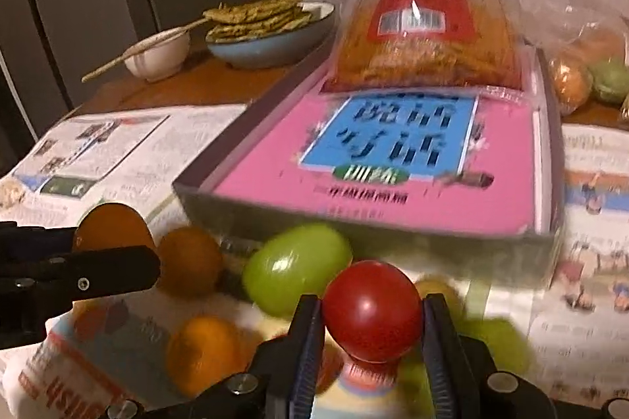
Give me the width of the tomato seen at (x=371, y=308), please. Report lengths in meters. 0.029 m
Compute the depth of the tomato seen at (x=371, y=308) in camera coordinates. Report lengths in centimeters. 10.5 cm
